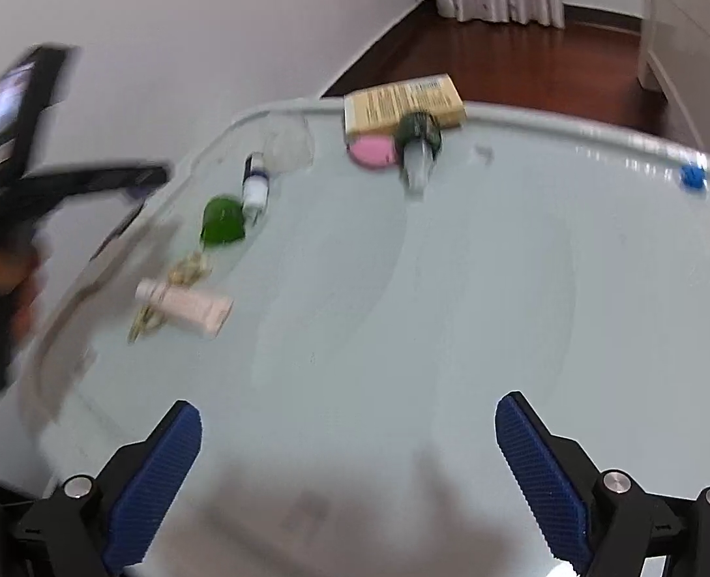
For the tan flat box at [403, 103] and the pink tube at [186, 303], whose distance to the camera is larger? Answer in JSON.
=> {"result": "tan flat box"}
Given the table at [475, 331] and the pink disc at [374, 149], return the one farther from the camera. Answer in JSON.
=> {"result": "pink disc"}
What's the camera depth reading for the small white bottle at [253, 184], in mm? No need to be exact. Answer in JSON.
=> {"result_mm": 325}
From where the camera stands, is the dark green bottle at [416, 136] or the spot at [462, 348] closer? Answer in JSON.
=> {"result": "spot at [462, 348]"}
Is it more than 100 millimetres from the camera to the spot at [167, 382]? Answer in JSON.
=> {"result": true}
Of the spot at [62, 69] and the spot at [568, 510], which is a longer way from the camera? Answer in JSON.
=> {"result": "spot at [62, 69]"}
